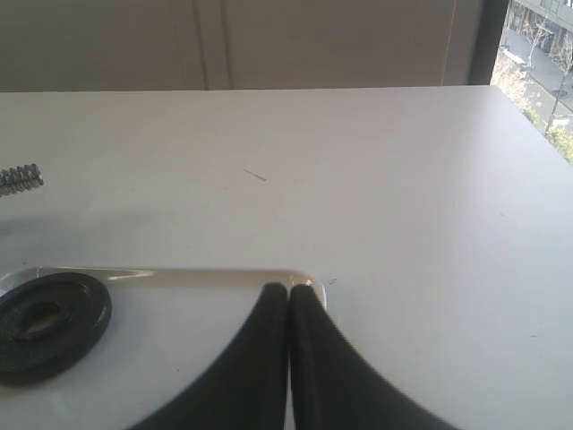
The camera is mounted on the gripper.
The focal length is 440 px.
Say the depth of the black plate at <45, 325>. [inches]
Roughly 13.3 in from the viewpoint.
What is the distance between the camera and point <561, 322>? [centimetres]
Its depth is about 32.8 cm.
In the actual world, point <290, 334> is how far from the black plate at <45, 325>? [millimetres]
Around 311 mm, point to point.
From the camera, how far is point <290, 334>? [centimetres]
Close to 9.7 cm.
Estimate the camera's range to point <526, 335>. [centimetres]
Around 32.0 cm.
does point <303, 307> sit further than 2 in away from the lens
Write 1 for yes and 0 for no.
1
